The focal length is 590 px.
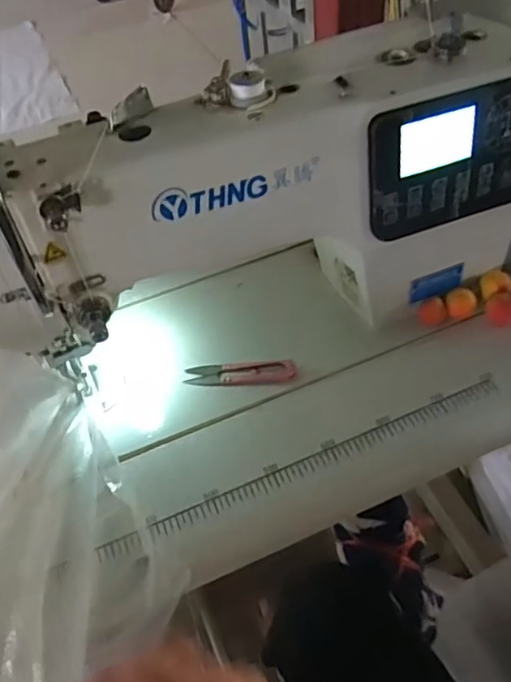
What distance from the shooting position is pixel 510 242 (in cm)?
53.9

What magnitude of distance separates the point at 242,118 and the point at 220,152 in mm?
28

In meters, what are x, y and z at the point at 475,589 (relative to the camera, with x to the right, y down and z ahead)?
(0.258, 0.291, 0.696)

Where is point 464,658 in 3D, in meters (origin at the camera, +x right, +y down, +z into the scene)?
(0.244, 0.370, 0.695)

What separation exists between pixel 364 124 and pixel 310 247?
0.21 meters

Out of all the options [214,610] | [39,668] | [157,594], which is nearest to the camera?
[39,668]

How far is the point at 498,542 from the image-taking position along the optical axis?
40.78 inches

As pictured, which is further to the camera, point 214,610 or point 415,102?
point 214,610

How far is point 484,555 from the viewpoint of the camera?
1.01 metres

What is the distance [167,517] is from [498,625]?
0.45 m

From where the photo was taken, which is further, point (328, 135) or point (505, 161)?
point (505, 161)

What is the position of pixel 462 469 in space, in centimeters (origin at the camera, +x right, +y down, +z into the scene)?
(39.7, 24.7, 113.6)

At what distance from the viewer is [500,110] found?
0.43 metres

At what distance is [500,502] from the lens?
1.07 m

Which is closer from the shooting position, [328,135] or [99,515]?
[328,135]

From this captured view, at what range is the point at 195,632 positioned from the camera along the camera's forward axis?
1.03 m

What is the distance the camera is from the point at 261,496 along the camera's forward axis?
1.501 feet

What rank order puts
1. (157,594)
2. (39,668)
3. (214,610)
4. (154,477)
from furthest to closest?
(214,610), (154,477), (157,594), (39,668)

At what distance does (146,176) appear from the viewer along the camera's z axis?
1.286 ft

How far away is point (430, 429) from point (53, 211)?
0.33 m

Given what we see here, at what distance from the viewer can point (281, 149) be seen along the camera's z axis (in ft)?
1.34

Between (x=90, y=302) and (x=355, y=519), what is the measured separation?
14.31 inches

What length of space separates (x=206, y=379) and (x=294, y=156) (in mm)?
217
